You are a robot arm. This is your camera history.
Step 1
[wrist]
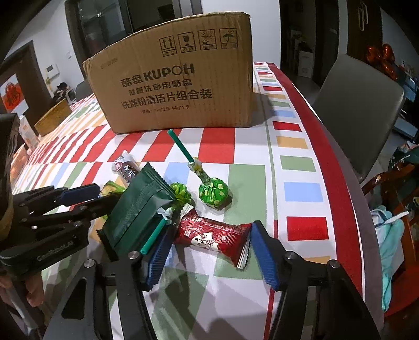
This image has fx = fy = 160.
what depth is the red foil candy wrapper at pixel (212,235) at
about 10.7 cm

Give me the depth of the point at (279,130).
about 19.9 cm

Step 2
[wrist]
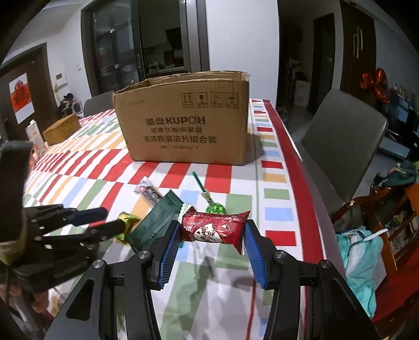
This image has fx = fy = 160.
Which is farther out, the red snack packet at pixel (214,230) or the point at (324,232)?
the point at (324,232)

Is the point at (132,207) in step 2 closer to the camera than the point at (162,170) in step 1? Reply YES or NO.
NO

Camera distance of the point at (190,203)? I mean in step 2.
about 23.1 cm

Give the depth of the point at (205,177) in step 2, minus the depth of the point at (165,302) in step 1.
17.5 cm

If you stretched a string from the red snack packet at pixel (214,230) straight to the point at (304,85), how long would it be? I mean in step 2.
about 365.8 cm

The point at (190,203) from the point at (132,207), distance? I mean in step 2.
about 9.3 cm

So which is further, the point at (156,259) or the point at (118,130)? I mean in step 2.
the point at (118,130)

